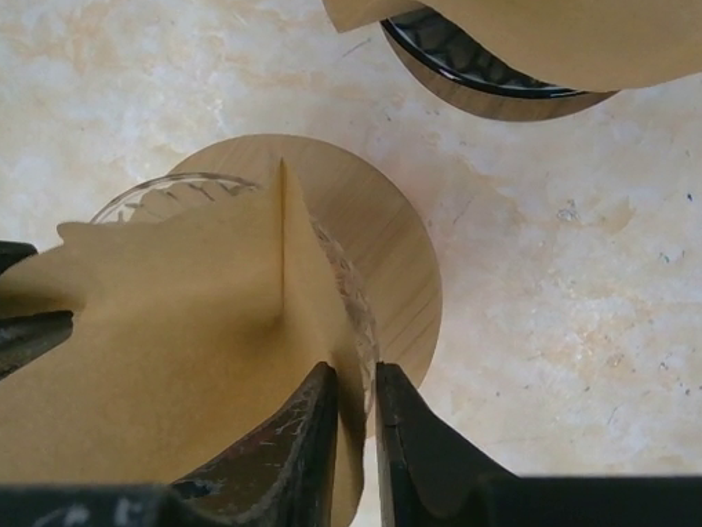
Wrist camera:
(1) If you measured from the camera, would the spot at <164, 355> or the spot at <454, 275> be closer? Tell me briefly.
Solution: Closer: the spot at <164, 355>
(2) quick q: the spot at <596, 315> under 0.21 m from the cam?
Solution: nope
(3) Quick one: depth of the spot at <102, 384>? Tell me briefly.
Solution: The depth is 0.18 m.
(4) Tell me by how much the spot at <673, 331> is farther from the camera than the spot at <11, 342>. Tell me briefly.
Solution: The spot at <673, 331> is 0.18 m farther back.
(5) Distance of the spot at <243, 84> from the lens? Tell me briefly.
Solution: It's 0.35 m away.
